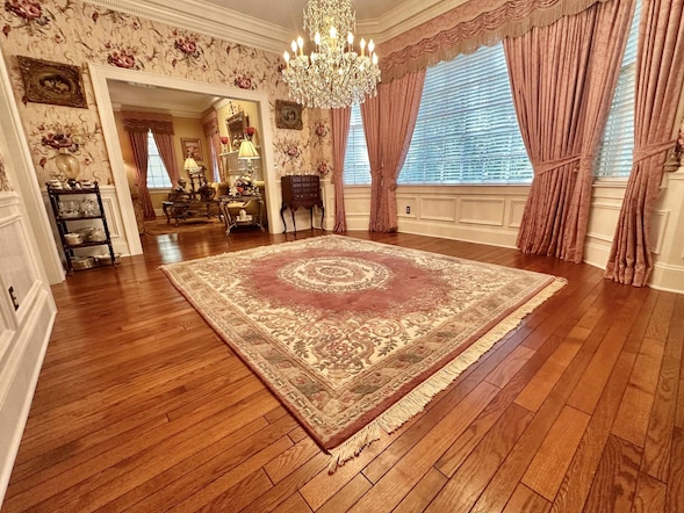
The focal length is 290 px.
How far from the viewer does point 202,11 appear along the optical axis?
3671mm

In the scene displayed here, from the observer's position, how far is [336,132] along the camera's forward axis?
464 centimetres

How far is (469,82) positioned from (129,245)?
15.3 feet

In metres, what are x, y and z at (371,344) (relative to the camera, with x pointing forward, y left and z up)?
(1.58, -0.16, -0.47)

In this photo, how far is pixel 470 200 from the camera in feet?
12.1

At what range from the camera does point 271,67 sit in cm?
446

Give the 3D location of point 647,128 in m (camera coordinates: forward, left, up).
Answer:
(2.04, -2.27, 0.95)

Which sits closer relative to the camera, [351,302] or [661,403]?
[661,403]

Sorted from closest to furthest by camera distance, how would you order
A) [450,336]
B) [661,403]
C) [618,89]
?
[661,403]
[450,336]
[618,89]

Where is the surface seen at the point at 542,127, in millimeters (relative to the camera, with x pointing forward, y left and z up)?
(2790, -2009, 1294)

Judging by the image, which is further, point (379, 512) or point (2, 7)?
point (2, 7)

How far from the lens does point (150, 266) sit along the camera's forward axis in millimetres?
3279

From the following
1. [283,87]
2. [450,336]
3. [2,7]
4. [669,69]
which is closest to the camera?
[450,336]

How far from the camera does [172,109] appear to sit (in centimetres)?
791

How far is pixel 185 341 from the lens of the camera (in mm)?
1721

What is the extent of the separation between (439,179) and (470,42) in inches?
61.7

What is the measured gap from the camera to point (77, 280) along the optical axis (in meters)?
2.92

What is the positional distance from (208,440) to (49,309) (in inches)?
71.5

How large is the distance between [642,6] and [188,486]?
3863 millimetres

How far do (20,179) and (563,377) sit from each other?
4.25 m

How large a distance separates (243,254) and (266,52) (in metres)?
3.16

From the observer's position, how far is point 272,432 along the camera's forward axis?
43.0 inches
